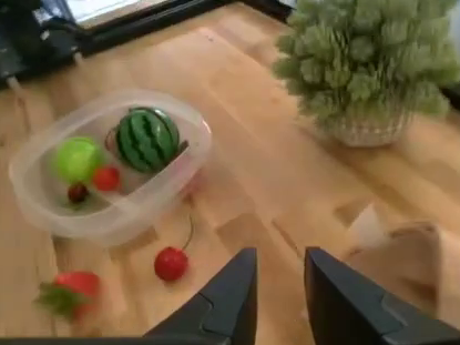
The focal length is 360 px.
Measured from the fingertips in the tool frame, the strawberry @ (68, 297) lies 0.147 m left, 0.104 m down and 0.127 m forward.
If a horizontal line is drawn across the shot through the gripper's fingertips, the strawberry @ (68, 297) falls below it.
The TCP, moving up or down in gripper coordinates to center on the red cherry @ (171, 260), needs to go 0.085 m down.
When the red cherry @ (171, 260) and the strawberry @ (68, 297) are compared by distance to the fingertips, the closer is the red cherry.
